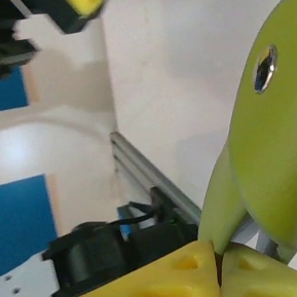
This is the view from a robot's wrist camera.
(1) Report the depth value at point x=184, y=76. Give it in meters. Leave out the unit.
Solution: 0.395
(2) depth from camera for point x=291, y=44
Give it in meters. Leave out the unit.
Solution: 0.063
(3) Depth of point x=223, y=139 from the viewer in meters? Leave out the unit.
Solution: 0.347
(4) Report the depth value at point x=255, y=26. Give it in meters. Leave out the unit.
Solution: 0.263
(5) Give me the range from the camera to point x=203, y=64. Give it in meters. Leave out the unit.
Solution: 0.349
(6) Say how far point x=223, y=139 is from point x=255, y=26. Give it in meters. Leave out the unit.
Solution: 0.113
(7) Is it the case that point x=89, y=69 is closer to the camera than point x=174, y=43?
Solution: No
